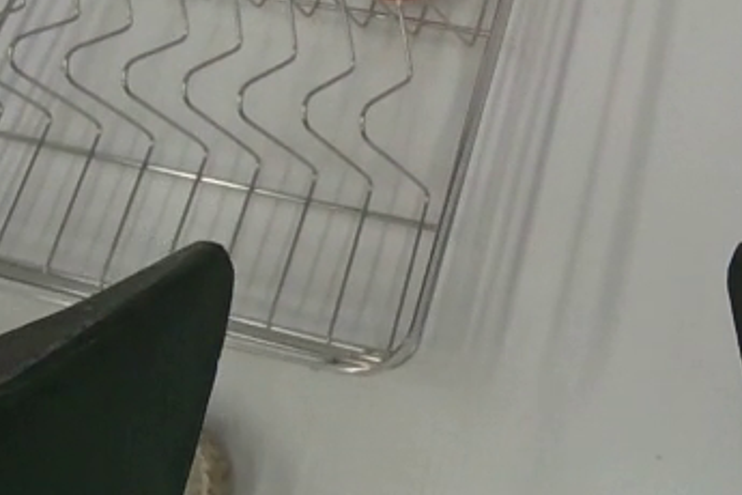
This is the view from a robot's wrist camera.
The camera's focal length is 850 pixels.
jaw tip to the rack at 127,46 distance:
40.3 cm
